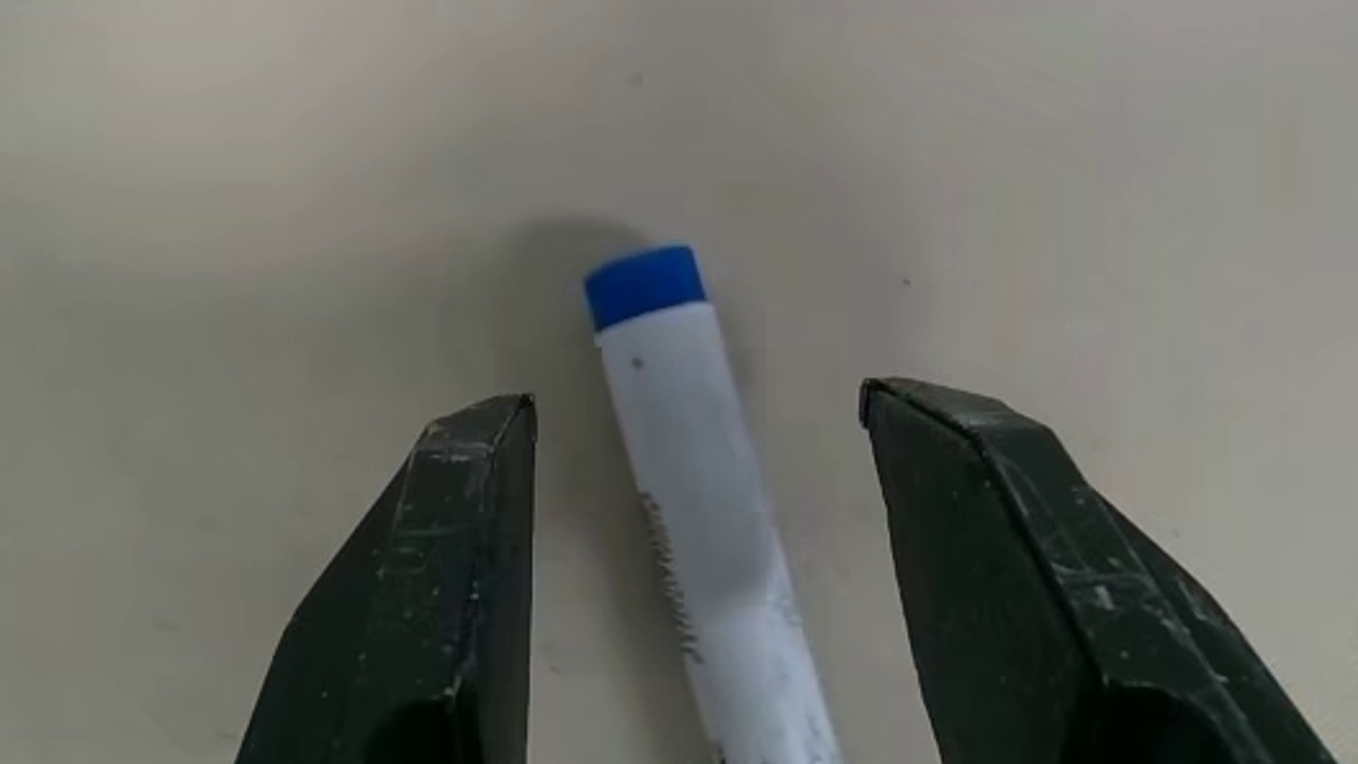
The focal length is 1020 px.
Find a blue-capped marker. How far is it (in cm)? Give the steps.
Pixel: (724, 567)
Edge pixels: (675, 605), (789, 573)
Span in the image = √((789 - 675)² + (605 - 573)²) = 118 px
True span ≈ 1.4 cm
Depth = focal length · true span / span in the image = 1020 · 1.4 / 118 = 12.1 cm
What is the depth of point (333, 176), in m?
0.13
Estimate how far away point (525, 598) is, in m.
0.10
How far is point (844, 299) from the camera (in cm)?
13.1
